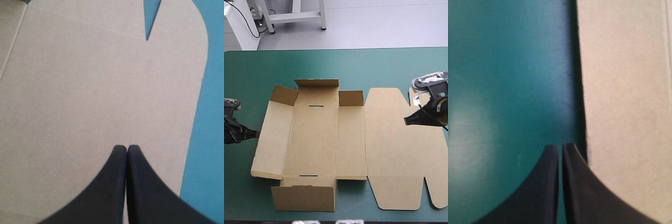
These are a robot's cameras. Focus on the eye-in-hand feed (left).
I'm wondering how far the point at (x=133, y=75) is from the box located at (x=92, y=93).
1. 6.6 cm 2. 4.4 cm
1
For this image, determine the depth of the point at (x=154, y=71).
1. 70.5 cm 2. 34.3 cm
2
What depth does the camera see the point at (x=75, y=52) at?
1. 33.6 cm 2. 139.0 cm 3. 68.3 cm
1
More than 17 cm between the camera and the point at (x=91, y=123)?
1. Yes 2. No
1
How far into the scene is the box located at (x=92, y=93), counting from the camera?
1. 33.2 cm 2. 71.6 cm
1
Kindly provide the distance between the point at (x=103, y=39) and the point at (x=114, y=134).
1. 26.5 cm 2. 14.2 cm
2
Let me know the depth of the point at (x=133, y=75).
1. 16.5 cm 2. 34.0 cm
2
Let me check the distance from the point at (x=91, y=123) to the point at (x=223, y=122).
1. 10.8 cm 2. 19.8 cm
2
